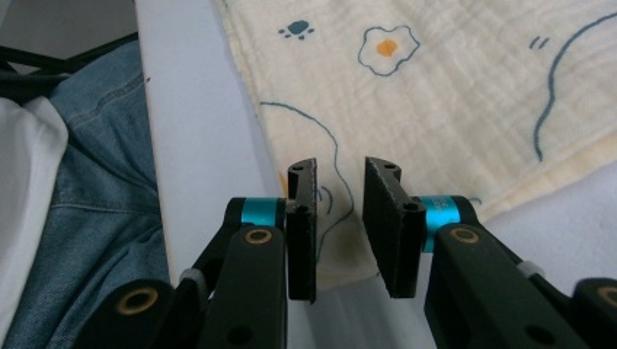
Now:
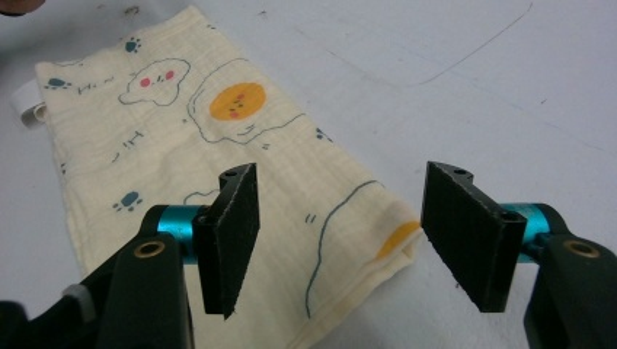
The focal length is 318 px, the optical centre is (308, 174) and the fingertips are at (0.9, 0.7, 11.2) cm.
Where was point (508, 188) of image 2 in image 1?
out of view
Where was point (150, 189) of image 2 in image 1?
[321, 19]
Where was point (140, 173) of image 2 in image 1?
[310, 4]
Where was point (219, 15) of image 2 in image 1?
out of view
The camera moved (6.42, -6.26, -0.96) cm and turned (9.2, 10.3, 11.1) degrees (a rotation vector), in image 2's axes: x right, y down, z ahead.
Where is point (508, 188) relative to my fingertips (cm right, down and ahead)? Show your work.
Same point in image 1: out of view, so can't triangulate
Estimated depth ≈ 14.9 cm
Right of the camera = (x − centre x) × depth ÷ focal length = (508 − 308) × 14.9 ÷ 318 = 9.4 cm
Down from the camera = (y − centre y) × depth ÷ focal length = (188 − 174) × 14.9 ÷ 318 = 0.7 cm
From the fingertips = (right, down, depth) − fingertips = (9.4, 0.7, 14.9) − (0.9, 0.7, 11.2) = (8.5, 0.0, 3.7) cm
Between the fingers? no
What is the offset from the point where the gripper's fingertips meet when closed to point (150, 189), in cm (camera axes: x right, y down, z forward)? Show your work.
Same point in image 1: (321, 19)
Lens distortion: small
With the camera's turn undone = (321, 19) rotated by (-9.2, -10.3, -11.1) degrees = (241, 82)
Shift in y = 82 − 189 = -107 px
Pixels from centre = 82 − 174 = -92 px
Depth = (focal length × move down − pixels from centre × move ahead) ÷ shift = (318 × (-6.26) − (-92) × (-0.96)) ÷ (-107) = (-1990.68 − 88.32) ÷ (-107) = -2079 ÷ (-107) = 19.4 cm
Right of the camera = (x − centre x) × depth ÷ focal length = (150 − 308) × 19.4 ÷ 318 = -9.6 cm
Down from the camera = (y − centre y) × depth ÷ focal length = (189 − 174) × 19.4 ÷ 318 = 0.9 cm
From the fingertips = (right, down, depth) − fingertips = (-9.6, 0.9, 19.4) − (0.9, 0.7, 11.2) = (-10.5, 0.2, 8.2) cm
Between the fingers? no
